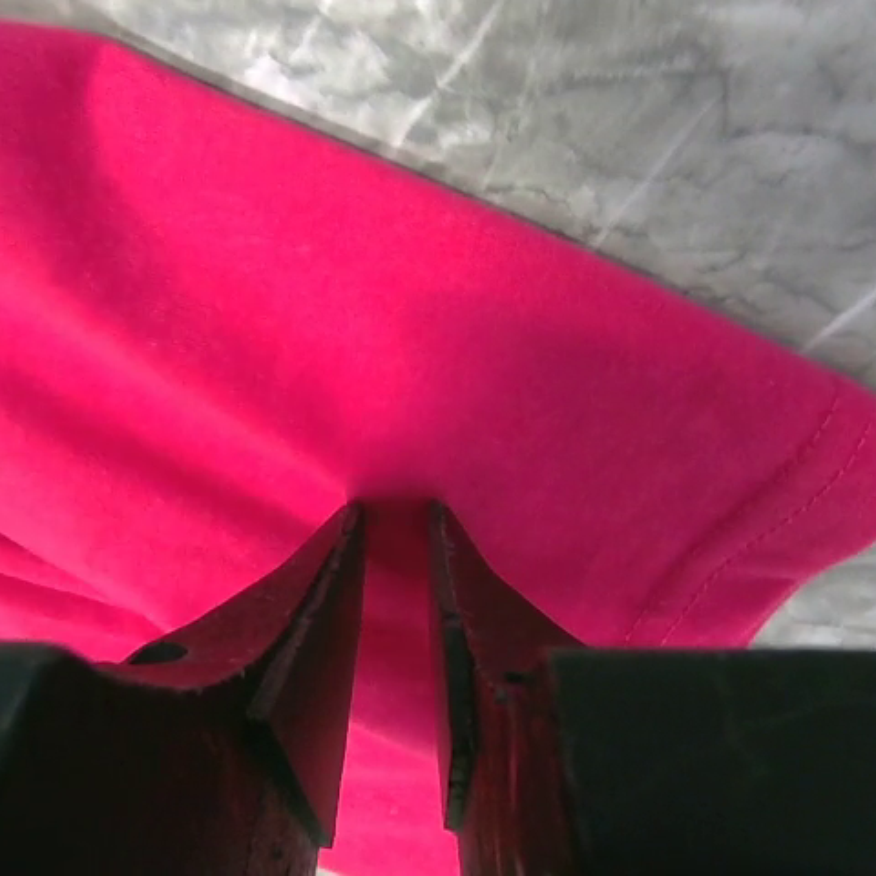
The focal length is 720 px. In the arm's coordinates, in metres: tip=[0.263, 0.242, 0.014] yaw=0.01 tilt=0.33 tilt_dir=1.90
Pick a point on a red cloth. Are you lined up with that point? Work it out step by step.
Red cloth: pixel (143, 323)
Where the gripper would land: (394, 523)
Error right in the image ≈ -0.042 m
Error up in the image ≈ 0.045 m
Image right, in the arm's axes = (cos(yaw), sin(yaw)) = (cos(0.01), sin(0.01)) = (1.000, 0.010)
Image up, in the arm's axes = (-sin(yaw), cos(yaw)) = (-0.010, 1.000)
Move = error right × image right + error up × image up = -0.042 × (1.000, 0.010) + 0.045 × (-0.010, 1.000) = (-0.042, 0.045) m
Goal = tip + move = (0.263, 0.242) + (-0.042, 0.045) = (0.221, 0.287) m
Distance to move = √((-0.042)² + 0.045²) = 0.062 m
Lined up (within 0.02 m)? 0.062 ≥ 0.02, so no
